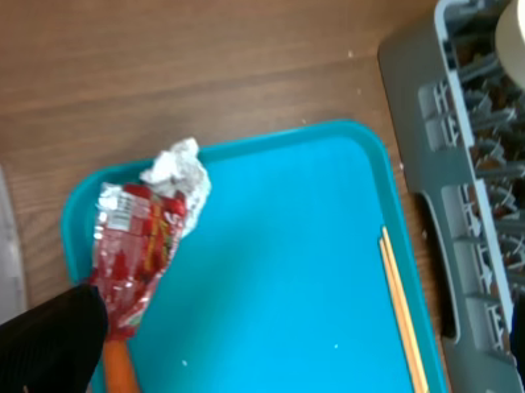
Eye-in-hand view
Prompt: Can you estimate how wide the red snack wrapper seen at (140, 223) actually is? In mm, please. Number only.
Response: 59

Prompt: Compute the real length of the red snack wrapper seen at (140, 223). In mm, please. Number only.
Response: 124

